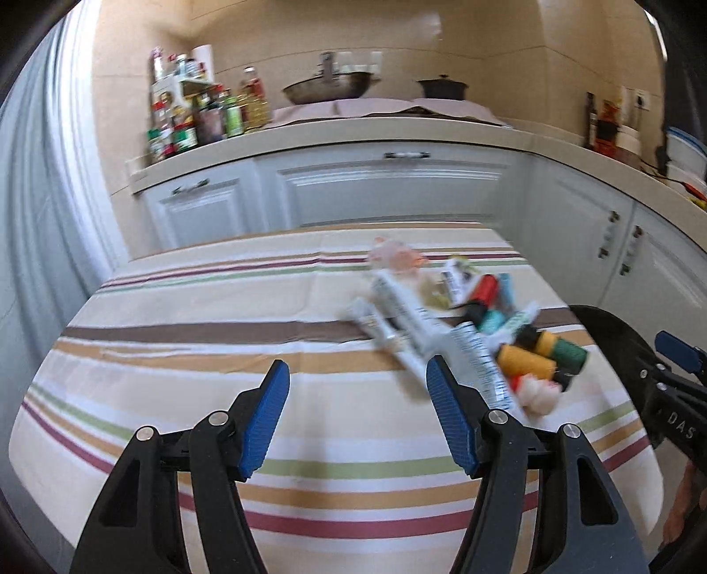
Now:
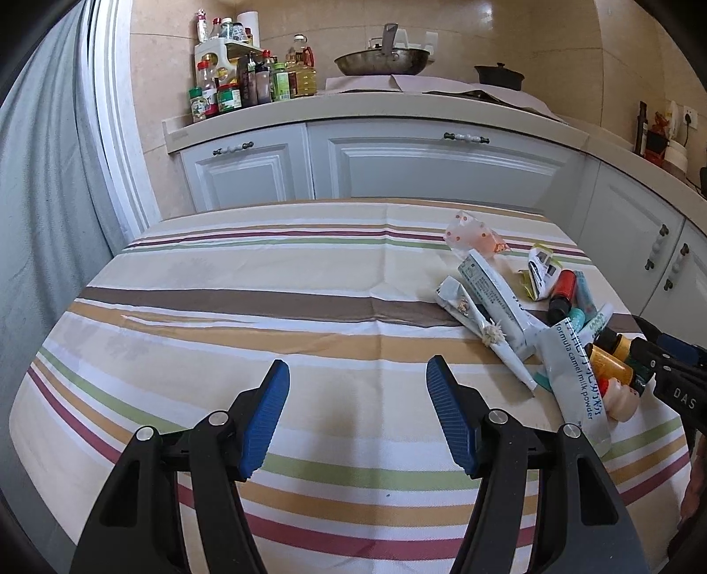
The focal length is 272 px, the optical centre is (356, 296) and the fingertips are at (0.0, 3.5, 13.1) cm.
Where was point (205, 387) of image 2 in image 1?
[170, 405]
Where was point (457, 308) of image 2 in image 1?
[366, 324]
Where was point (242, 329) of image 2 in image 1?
[194, 355]
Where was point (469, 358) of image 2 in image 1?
[378, 367]
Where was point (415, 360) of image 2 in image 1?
[331, 371]
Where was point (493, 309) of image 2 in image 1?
[402, 321]
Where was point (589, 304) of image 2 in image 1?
[508, 304]
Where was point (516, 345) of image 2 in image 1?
[422, 352]
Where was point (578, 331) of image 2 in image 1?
[490, 333]
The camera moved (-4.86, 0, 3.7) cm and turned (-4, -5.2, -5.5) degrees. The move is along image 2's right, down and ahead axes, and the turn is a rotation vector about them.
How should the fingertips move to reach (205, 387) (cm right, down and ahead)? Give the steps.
Match in image 1: (170, 405)
Lens distortion: too large to triangulate
Depth ≈ 16.3 cm
Right of the camera ≈ -10.7 cm
Down from the camera ≈ 6.4 cm
From the fingertips = (right, down, depth) - fingertips = (-10.7, 6.4, 16.3) - (0.0, 3.5, 13.1) = (-10.7, 2.9, 3.2) cm
Between the fingers? no
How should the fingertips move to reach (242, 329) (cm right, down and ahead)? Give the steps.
Match in image 1: (194, 355)
Lens distortion: too large to triangulate
Depth ≈ 20.5 cm
Right of the camera ≈ -9.2 cm
Down from the camera ≈ 2.7 cm
From the fingertips = (right, down, depth) - fingertips = (-9.2, 2.7, 20.5) - (0.0, 3.5, 13.1) = (-9.2, -0.8, 7.4) cm
Between the fingers? no
